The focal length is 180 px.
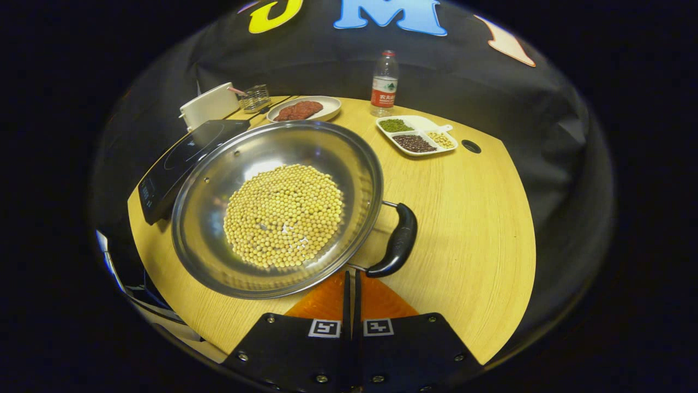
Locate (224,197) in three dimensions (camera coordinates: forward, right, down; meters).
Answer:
(0.219, -0.192, -0.006)

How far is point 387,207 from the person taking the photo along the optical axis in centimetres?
23.7

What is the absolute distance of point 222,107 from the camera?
433mm

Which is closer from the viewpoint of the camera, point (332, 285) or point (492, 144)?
point (332, 285)

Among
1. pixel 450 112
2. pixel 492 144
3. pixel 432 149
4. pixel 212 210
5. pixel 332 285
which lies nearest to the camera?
pixel 332 285

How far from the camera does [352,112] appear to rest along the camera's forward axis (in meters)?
0.436

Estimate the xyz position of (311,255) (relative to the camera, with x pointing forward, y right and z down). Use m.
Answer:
(0.178, -0.042, 0.068)

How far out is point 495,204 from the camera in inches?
9.13

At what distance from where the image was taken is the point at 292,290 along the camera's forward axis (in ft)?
0.346

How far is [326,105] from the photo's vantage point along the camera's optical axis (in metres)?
0.450

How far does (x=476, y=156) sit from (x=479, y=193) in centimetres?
13.1

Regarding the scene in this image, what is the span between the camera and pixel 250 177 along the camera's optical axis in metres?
0.245

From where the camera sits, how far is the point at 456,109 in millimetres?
382

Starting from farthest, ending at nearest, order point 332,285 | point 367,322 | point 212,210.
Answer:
point 212,210 > point 332,285 > point 367,322

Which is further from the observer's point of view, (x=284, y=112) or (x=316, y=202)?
(x=284, y=112)

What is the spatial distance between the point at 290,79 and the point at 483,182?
0.731 m

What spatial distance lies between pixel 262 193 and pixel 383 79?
0.383 m

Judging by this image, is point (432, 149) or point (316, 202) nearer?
point (316, 202)

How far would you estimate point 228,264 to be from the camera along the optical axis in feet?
0.503

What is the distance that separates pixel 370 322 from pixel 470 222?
0.226m

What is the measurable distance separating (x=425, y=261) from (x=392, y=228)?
0.064 metres

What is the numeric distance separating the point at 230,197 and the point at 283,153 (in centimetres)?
11.5

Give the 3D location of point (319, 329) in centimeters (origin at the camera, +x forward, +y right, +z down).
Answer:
(6.1, -1.4, 7.0)
